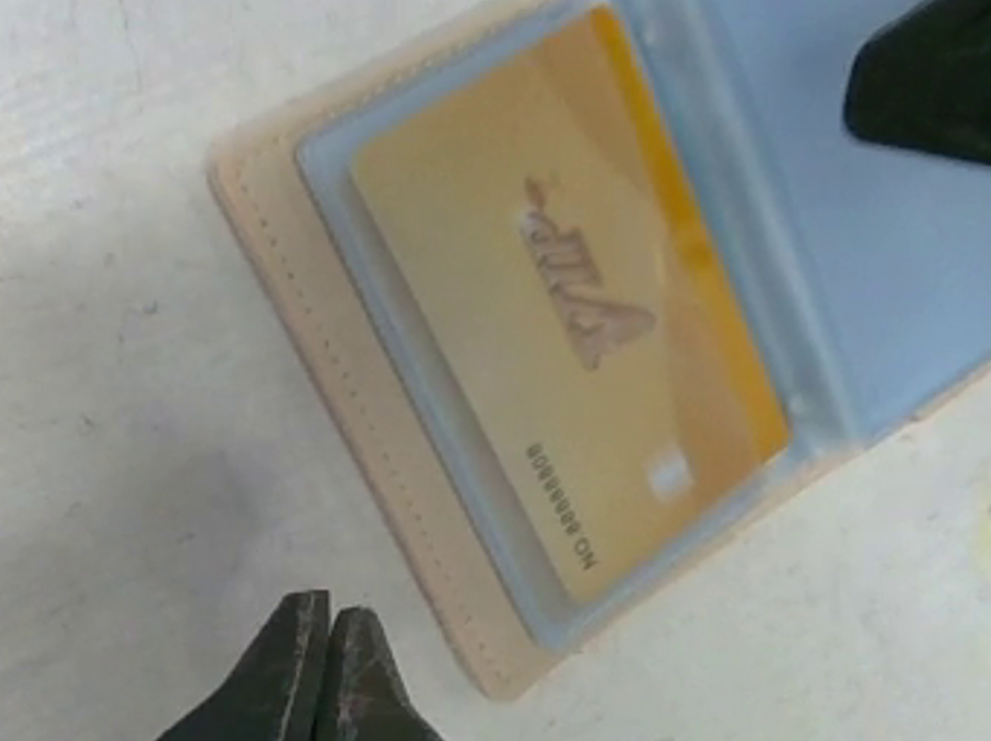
How much distance lies between the card holder at pixel 643,294 and the gold credit card at pixel 533,207, point to point? Reply in plain English. Straight line: 2.6 cm.
What gripper opening do I need for the gold credit card at pixel 533,207? Reply in plain English. roughly 5.1 cm
So how far away from us is the card holder at pixel 643,294 in this picture? Reply in plain English. The depth is 19.7 cm.
